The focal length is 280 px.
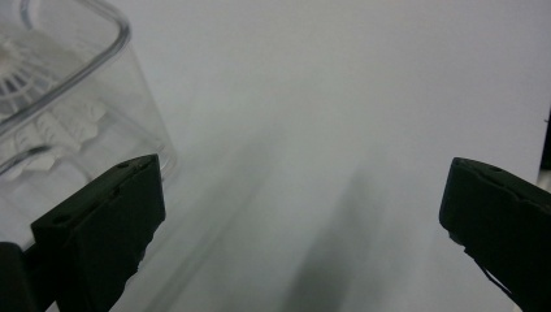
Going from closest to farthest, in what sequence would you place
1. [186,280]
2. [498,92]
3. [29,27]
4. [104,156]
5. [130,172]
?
1. [130,172]
2. [186,280]
3. [104,156]
4. [29,27]
5. [498,92]

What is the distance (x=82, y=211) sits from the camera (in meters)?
0.058

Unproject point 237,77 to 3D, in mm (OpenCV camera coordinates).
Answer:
(-24, -49, 174)

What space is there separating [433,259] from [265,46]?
159 mm

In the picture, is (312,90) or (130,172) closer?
(130,172)

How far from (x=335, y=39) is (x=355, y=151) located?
9.0 cm

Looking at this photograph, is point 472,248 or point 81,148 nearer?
point 472,248

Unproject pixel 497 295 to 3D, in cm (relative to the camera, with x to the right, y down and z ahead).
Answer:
(10.5, 6.6, 13.3)

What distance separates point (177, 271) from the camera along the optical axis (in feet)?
0.398

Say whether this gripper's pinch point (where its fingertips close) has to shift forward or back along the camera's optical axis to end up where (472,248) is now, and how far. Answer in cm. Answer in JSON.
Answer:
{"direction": "back", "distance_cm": 3.4}

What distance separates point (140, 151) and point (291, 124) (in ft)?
0.269

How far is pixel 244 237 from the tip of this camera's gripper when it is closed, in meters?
0.047

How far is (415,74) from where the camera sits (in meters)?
0.193

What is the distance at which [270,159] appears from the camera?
0.151 m

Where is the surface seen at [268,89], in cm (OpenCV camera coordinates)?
(-0.4, -4.1, 17.3)

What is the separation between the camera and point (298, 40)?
7.67 inches

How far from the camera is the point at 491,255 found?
2.81 inches

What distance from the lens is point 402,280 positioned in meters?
0.131

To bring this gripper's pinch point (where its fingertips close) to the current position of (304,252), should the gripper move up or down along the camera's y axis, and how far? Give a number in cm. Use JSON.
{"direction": "down", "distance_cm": 4.3}

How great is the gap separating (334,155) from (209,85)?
0.085 meters

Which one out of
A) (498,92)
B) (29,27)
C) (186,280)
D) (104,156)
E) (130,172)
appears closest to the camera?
(130,172)

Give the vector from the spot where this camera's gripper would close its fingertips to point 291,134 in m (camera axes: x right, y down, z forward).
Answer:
(-0.001, -0.014, 0.048)

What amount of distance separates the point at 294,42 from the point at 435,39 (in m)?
0.111

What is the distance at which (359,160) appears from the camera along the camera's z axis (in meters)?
0.157

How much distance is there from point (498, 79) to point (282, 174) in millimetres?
178

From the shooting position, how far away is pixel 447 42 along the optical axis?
8.42 inches
